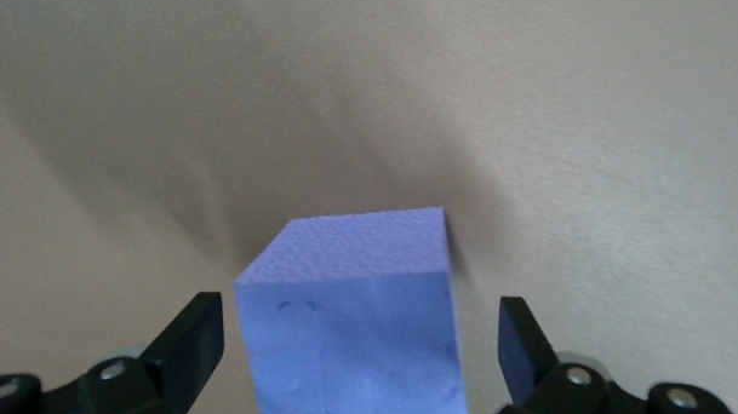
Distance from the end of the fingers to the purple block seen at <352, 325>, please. 48 millimetres
